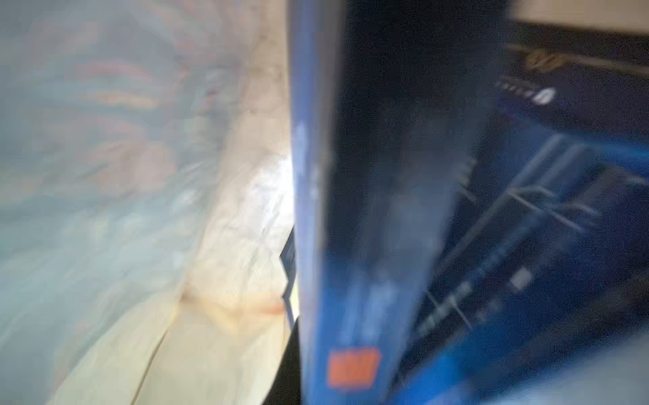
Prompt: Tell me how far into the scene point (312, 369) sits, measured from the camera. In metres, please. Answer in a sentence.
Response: Seen from the camera, point (312, 369) lies at a depth of 0.058m.

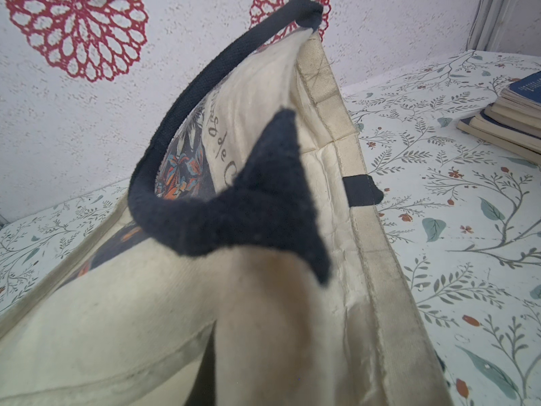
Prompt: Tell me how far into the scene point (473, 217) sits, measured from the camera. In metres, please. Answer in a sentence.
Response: Seen from the camera, point (473, 217) lies at a depth of 0.262m.

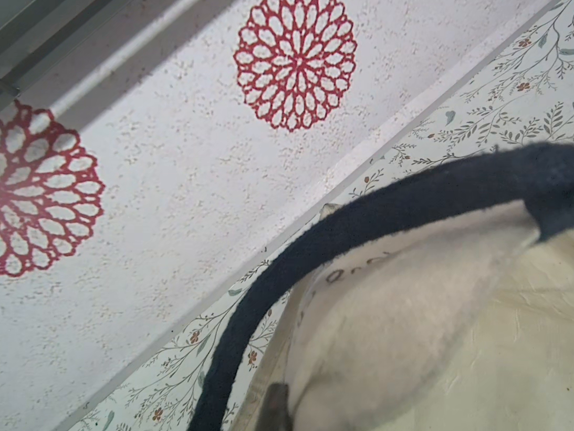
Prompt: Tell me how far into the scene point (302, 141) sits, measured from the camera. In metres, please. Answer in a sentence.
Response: Seen from the camera, point (302, 141) lies at a depth of 0.495m.

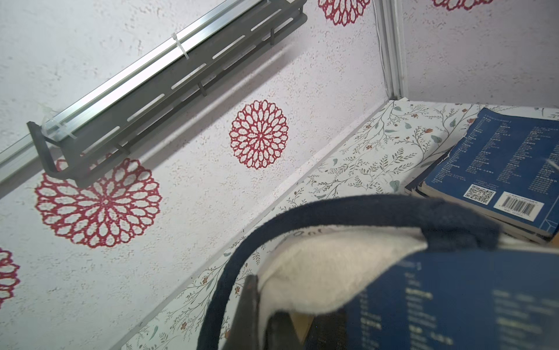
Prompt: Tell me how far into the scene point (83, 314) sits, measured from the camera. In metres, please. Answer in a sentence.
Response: Seen from the camera, point (83, 314) lies at a depth of 0.464m.

